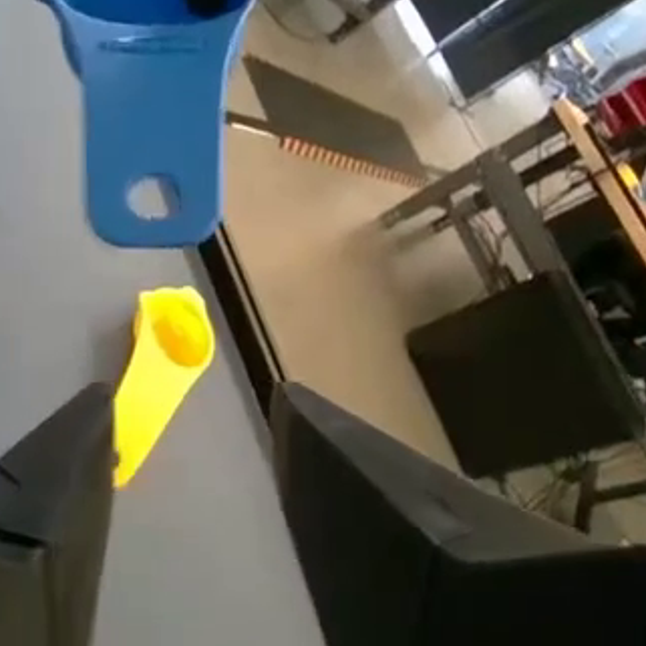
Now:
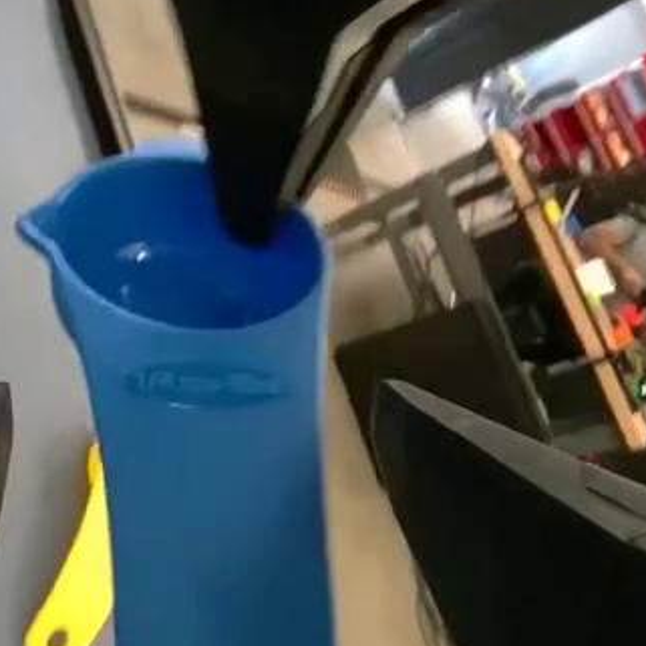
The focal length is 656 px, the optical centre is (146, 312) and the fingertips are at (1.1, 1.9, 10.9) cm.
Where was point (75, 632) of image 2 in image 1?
[126, 455]
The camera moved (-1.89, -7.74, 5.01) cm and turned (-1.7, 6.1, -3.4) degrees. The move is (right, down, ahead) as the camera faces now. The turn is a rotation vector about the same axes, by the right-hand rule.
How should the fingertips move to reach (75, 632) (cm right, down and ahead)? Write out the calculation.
In image 1: (126, 455)
Lens distortion: small
Without the rotation = (126, 455) rotated by (1.7, -6.1, 3.4) degrees = (48, 432)
Shift in y = 432 − 632 = -200 px
Pixels from centre = 432 − 312 = 120 px
Depth = (focal length × move down − pixels from centre × move ahead) ÷ shift = (656 × (-7.74) − 120 × 5.01) ÷ (-200) = (-5077.44 − 601.2) ÷ (-200) = -5678.64 ÷ (-200) = 28.4 cm
Right of the camera = (x − centre x) × depth ÷ focal length = (75 − 146) × 28.4 ÷ 656 = -3.1 cm
Down from the camera = (y − centre y) × depth ÷ focal length = (632 − 312) × 28.4 ÷ 656 = 13.9 cm
Offset = (right, down, depth) − fingertips = (-3.1, 13.9, 28.4) − (1.1, 1.9, 10.9) = (-4.2, 12.0, 17.5) cm
Between the fingers? no
